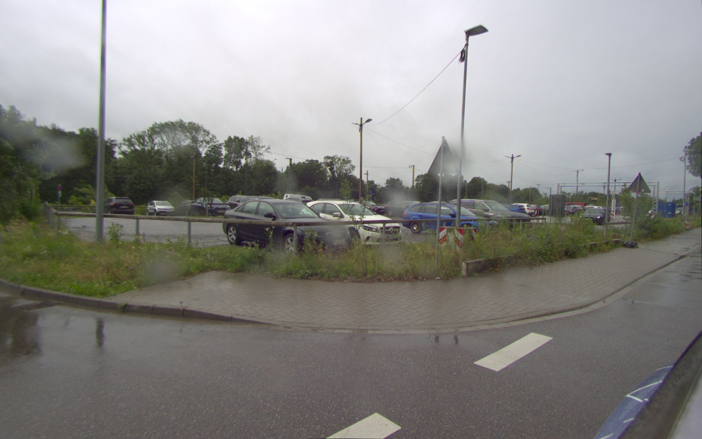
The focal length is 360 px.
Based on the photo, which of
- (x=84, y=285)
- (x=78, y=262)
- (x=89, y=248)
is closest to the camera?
(x=84, y=285)

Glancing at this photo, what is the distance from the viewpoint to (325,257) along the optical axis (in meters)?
7.92

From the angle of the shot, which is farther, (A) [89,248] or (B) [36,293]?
(A) [89,248]

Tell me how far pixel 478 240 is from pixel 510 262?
1824mm

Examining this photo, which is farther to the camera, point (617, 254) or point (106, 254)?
point (617, 254)

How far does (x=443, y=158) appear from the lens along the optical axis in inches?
315

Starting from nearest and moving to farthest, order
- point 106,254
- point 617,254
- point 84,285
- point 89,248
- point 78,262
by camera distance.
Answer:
point 84,285 < point 78,262 < point 106,254 < point 89,248 < point 617,254

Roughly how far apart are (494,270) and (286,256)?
4630mm

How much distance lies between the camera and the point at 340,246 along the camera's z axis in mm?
8222

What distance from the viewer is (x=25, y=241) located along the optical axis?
8.84m

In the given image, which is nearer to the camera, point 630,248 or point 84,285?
point 84,285

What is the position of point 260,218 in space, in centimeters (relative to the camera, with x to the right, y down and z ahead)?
(-243, 9, 1021)

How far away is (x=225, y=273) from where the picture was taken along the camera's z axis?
7.59 metres

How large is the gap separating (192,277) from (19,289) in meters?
2.86

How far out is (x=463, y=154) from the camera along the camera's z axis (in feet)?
34.9

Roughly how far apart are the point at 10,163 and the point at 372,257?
15.0 meters

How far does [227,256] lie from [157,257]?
1392mm

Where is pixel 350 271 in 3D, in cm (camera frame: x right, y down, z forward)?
(9, 111, 750)

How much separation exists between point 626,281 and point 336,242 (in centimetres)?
616

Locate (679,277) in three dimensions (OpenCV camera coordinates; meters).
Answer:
(7.34, 1.32, 8.00)

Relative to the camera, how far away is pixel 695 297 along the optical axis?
20.8ft

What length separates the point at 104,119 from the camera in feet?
32.6

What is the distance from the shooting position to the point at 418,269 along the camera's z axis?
24.3ft
